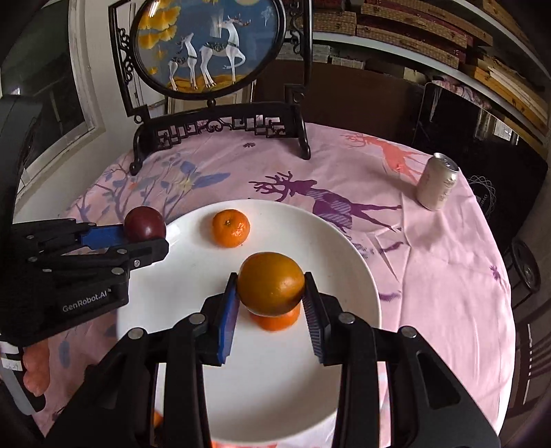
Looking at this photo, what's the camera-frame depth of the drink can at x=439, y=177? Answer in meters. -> About 0.254 meters.
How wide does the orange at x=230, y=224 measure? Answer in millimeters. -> About 41 millimeters.
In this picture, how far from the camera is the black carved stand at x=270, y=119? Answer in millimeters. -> About 413 millimeters.
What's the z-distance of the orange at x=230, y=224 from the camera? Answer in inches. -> About 8.8 inches.
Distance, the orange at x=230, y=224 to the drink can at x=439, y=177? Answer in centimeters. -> About 32.0 centimeters.
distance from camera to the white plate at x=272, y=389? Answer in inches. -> About 5.6 inches.
